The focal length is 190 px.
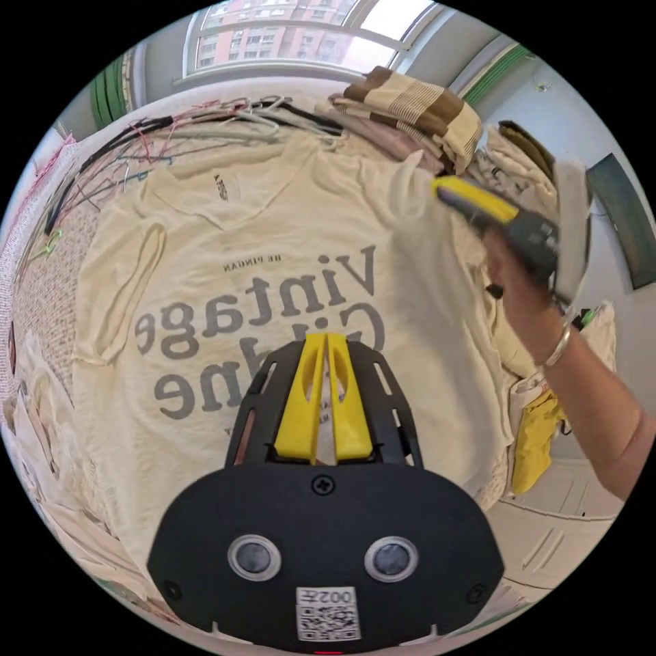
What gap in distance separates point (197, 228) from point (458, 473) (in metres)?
0.559

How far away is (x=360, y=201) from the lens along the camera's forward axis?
0.281m

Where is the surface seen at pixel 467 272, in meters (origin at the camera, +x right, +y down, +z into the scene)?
(0.290, -0.130, 0.338)

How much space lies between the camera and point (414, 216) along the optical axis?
0.298 meters

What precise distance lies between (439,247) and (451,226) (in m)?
0.132

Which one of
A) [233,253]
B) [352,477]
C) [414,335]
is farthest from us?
[414,335]

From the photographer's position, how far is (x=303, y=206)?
253 millimetres

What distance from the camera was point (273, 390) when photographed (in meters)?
0.081

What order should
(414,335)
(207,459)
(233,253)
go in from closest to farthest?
(207,459)
(233,253)
(414,335)

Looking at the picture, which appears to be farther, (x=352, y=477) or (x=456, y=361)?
(x=456, y=361)

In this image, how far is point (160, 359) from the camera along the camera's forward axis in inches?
6.56

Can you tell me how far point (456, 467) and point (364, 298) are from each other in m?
0.319

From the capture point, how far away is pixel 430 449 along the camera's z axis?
231 millimetres

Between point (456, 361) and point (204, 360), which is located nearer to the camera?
point (204, 360)

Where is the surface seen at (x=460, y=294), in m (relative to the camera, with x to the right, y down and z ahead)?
(0.230, -0.072, 0.296)

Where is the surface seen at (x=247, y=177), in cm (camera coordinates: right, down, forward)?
(-13.8, -25.6, 23.5)

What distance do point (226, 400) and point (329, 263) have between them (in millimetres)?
210

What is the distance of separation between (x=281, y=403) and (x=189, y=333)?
0.177 metres

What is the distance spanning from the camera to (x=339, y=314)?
0.237 m

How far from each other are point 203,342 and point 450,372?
341 millimetres

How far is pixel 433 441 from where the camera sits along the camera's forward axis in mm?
234

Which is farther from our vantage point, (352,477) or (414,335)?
(414,335)

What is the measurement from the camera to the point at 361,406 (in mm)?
76
